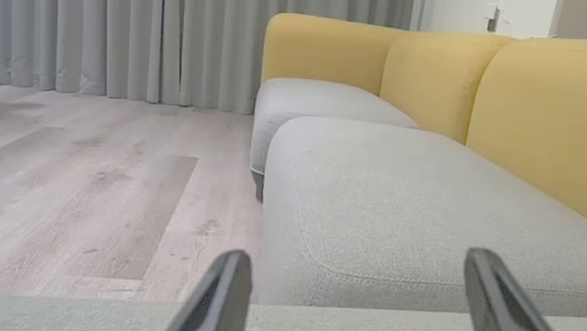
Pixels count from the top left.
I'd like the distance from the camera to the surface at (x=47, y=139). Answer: Close to 95.8in.
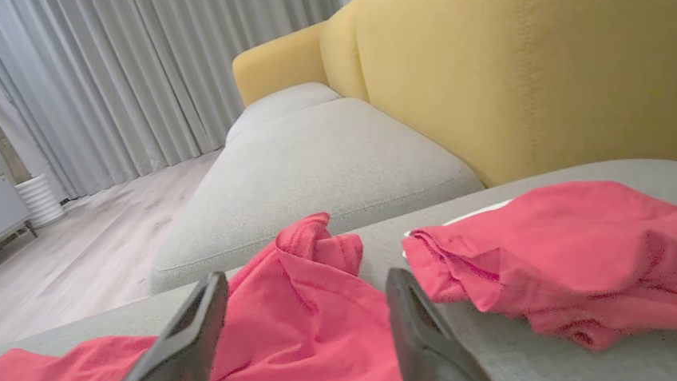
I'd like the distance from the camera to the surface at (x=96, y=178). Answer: Close to 140.6in.
